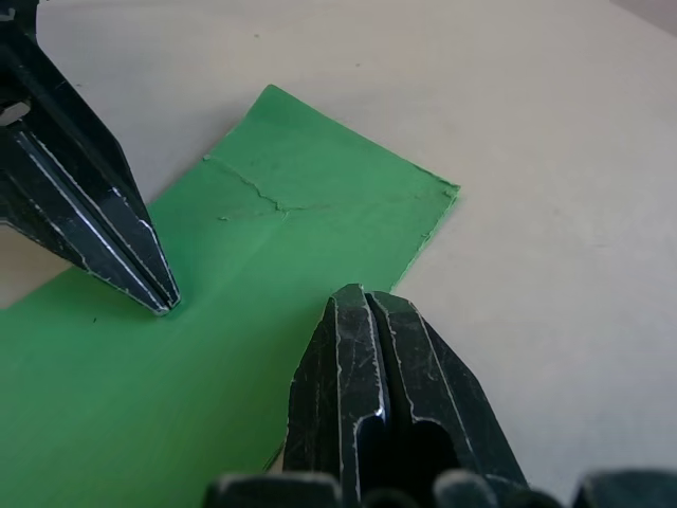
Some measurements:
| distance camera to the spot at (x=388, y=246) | 0.112 metres |
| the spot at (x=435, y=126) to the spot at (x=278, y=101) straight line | 0.053 metres |
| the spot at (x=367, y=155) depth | 0.128 metres |
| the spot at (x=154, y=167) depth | 0.128 metres |
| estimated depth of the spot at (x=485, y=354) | 0.096 metres |
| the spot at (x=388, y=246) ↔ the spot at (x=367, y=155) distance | 0.033 metres |
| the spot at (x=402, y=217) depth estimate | 0.116 metres |
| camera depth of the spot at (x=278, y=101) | 0.139 metres |
